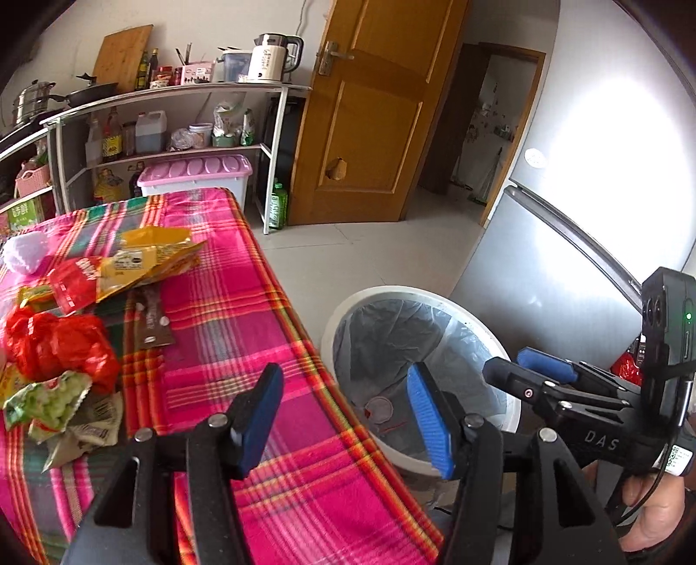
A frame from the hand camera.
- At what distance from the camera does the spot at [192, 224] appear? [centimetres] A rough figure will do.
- 28 cm.
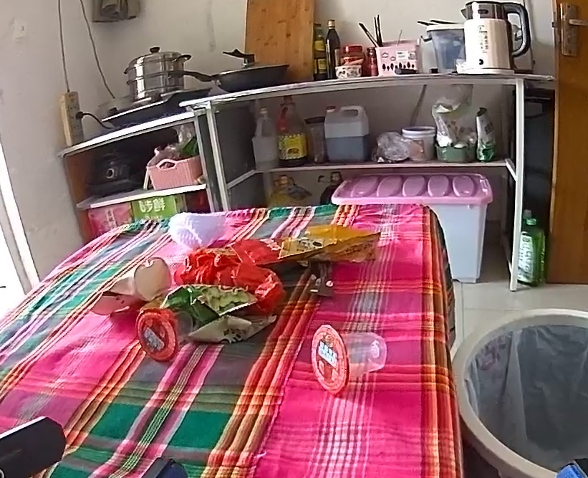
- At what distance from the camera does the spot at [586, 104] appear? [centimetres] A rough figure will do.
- 113 cm.
